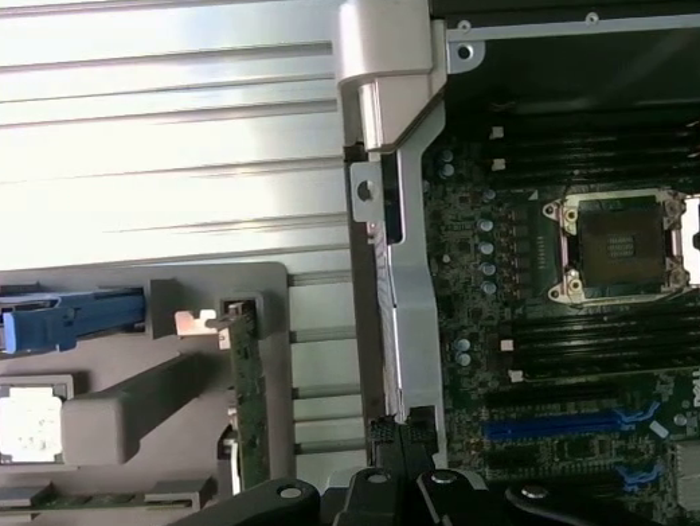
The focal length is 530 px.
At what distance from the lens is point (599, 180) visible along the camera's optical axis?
347 mm

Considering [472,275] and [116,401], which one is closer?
[116,401]

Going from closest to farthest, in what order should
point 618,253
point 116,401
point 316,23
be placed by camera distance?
1. point 116,401
2. point 618,253
3. point 316,23

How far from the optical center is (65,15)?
37.8 centimetres

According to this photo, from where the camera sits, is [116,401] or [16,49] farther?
[16,49]

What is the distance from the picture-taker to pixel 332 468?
0.372 metres

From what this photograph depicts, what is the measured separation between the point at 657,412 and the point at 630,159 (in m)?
0.172

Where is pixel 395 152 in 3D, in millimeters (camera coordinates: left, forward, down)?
(-19, 218, -45)

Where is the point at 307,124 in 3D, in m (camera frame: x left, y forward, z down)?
(0.030, 0.373, -0.096)

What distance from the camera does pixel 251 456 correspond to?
0.306 m

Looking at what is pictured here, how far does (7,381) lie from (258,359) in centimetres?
17.6

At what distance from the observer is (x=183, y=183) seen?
1.233 feet

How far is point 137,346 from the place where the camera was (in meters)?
0.370

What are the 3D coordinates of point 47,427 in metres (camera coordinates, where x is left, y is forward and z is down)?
(0.202, 0.354, 0.110)

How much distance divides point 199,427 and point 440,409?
0.735 feet

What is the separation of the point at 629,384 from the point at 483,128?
198mm

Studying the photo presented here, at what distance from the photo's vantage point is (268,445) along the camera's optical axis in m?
0.348

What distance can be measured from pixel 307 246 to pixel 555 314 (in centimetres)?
17.5

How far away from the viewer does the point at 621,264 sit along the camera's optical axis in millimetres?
346

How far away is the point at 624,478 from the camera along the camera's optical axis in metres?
0.338

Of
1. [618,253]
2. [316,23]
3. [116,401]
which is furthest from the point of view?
[316,23]

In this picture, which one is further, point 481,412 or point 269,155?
point 269,155

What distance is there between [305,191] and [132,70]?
0.483ft
